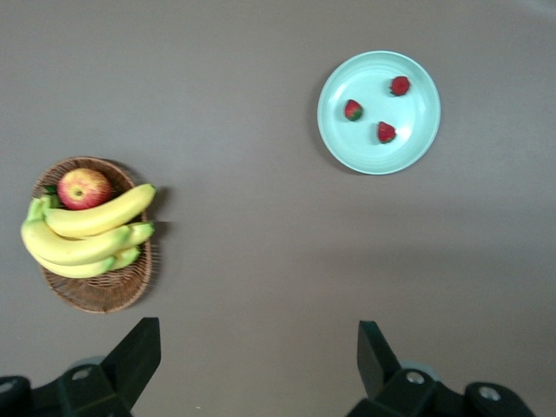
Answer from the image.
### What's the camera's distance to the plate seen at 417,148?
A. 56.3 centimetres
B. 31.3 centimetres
A

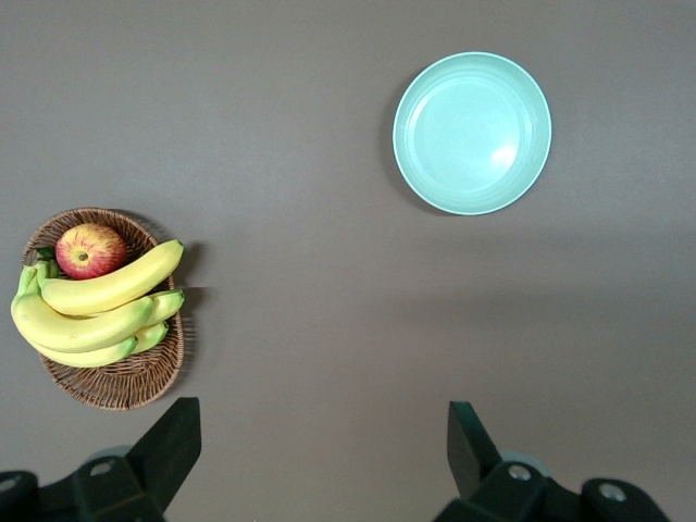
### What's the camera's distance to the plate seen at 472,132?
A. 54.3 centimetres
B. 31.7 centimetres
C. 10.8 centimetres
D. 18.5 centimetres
A

